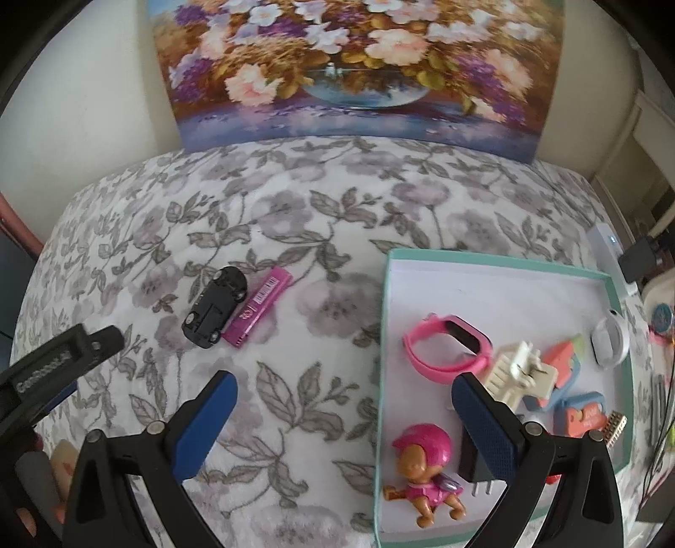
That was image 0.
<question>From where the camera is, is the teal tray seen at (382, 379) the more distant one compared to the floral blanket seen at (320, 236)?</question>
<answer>no</answer>
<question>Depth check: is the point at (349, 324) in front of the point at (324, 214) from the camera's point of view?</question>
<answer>yes</answer>
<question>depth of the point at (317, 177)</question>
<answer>It's about 28.6 cm away.</answer>
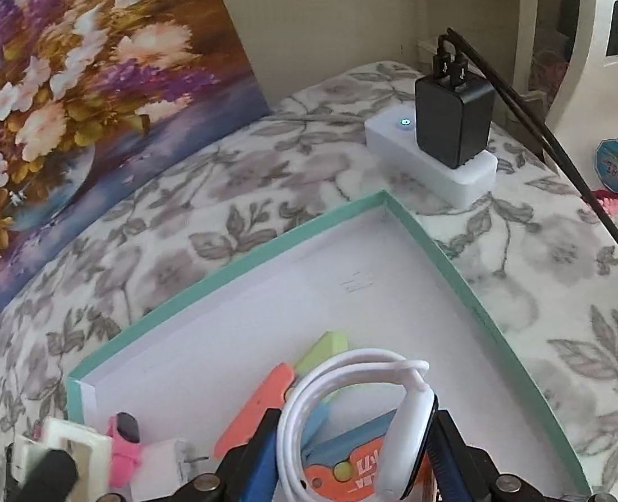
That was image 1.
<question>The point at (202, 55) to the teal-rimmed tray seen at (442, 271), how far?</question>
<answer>Around 33.3 cm, point to point.</answer>
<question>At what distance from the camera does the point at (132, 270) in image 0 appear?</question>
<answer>It's roughly 24.8 cm from the lens.</answer>
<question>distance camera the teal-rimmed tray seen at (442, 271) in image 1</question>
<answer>Roughly 20.1 cm.</answer>
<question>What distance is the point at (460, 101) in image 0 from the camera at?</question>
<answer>Estimated at 25.6 cm.</answer>
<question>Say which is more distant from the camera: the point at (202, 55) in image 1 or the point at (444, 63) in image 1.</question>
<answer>The point at (202, 55) in image 1, it's more distant.</answer>
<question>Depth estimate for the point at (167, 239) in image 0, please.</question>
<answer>About 26.3 cm.</answer>
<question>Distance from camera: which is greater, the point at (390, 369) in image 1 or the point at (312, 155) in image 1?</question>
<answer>I'd go with the point at (312, 155) in image 1.</answer>
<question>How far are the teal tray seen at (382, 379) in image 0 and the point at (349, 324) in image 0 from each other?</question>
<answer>6.2 cm</answer>
